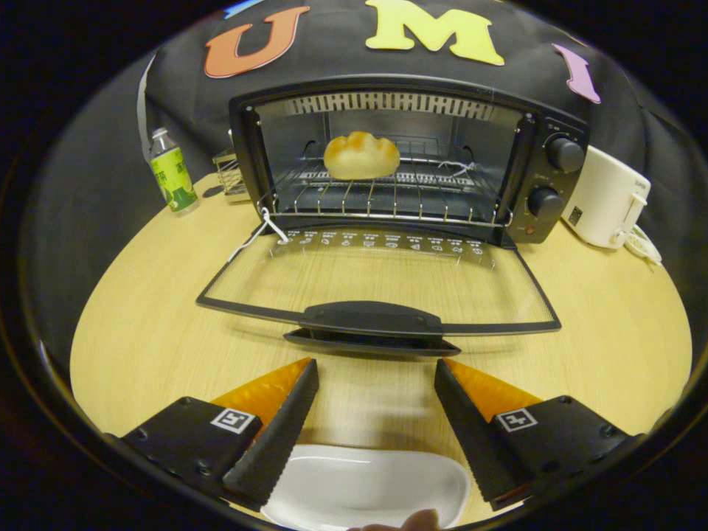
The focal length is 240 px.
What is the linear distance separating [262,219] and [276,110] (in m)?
0.14

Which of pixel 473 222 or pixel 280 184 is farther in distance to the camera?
pixel 280 184

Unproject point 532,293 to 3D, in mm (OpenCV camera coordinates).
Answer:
(168, 29, 181)

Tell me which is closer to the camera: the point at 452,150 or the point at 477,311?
the point at 477,311

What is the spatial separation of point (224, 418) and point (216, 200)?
17.71 inches

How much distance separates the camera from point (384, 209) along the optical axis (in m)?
0.24

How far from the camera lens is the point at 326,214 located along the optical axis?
248mm

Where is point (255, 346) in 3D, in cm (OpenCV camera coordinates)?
(-8.2, 7.4, 17.5)

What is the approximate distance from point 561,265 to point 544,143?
164 millimetres

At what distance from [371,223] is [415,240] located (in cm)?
5.1

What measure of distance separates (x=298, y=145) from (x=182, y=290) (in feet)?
0.83

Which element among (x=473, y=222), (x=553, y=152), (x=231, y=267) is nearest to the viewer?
(x=553, y=152)

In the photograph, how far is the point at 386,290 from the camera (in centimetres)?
20.3

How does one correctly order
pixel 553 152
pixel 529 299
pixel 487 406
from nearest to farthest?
pixel 487 406 < pixel 553 152 < pixel 529 299

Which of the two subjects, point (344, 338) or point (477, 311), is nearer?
point (344, 338)

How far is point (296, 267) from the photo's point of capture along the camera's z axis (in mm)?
236

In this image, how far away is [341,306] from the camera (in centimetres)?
14.5

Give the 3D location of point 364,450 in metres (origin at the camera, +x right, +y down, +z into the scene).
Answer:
(0.003, 0.130, 0.105)

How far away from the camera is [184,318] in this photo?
7.93 inches

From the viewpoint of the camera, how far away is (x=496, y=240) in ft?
0.71

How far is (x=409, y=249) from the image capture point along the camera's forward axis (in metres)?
0.24

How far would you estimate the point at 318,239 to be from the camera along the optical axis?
26.6 centimetres

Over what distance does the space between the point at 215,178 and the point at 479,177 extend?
1.943 feet
